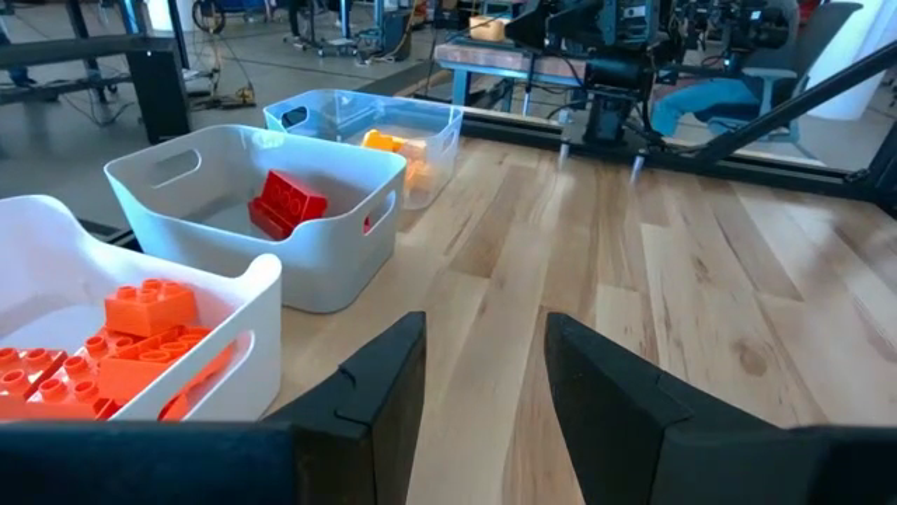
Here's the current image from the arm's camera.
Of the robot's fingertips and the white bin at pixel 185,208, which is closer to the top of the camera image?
The white bin at pixel 185,208
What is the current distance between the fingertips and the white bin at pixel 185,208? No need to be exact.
Approximately 38 centimeters
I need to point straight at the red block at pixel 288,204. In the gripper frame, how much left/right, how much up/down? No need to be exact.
Left: 15 centimeters, down: 3 centimeters
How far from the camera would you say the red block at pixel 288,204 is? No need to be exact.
Approximately 38 centimeters
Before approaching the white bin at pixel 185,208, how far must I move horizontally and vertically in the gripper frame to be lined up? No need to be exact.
Left: 24 centimeters, down: 4 centimeters
